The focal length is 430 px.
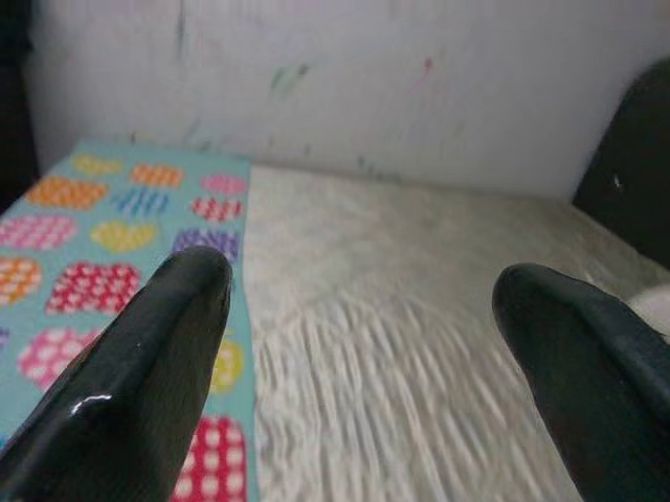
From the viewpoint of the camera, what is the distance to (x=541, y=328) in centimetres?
8.5

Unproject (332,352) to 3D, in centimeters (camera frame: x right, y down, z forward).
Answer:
(-1.4, 16.6, 70.4)

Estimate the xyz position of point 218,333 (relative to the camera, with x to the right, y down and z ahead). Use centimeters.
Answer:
(-2.7, 1.8, 9.4)

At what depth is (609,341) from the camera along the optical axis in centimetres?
6.7

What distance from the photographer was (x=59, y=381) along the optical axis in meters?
0.061

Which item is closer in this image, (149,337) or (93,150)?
(149,337)

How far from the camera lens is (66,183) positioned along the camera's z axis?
3.260ft

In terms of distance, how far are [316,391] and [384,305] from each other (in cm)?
26.5

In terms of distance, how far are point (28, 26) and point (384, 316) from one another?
1.060 meters

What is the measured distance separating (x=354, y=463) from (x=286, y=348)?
0.216 metres

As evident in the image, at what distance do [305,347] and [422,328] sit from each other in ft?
0.767

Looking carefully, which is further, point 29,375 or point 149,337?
point 29,375

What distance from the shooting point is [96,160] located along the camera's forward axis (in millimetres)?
1130

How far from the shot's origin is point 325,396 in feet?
2.041

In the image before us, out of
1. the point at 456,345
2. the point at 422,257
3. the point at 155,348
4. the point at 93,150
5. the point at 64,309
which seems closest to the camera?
the point at 155,348

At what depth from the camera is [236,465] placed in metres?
0.503

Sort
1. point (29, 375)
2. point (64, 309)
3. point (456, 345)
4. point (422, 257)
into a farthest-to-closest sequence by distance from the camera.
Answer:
1. point (422, 257)
2. point (456, 345)
3. point (64, 309)
4. point (29, 375)

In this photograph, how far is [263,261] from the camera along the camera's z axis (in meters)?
0.894

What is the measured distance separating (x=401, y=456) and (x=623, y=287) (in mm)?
923

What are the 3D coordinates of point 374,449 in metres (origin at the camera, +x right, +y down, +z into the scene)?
(0.044, 0.260, 0.563)

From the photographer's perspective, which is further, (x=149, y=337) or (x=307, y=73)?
(x=307, y=73)

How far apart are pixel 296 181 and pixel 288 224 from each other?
300 mm

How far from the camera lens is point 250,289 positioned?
808 millimetres
